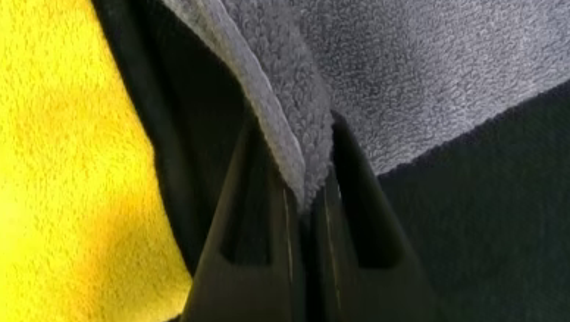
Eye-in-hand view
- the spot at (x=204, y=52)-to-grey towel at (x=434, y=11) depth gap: 1.0 in
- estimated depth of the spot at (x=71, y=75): 4.0 in
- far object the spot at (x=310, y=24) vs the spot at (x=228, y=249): the spot at (x=310, y=24)
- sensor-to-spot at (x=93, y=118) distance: 4.1 in
